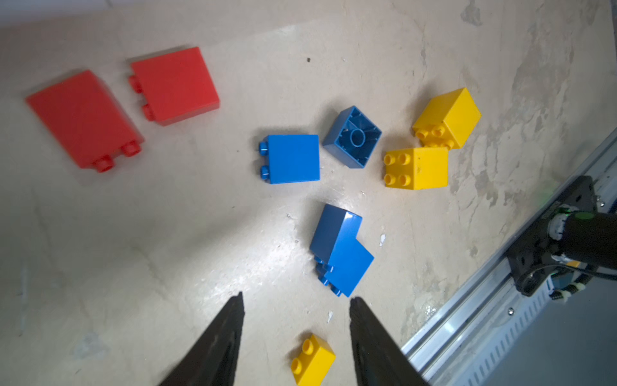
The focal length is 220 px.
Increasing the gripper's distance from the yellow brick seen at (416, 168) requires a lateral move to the left.
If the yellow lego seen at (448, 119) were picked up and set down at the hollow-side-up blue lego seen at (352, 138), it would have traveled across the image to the left.
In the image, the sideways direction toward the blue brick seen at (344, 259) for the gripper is right.
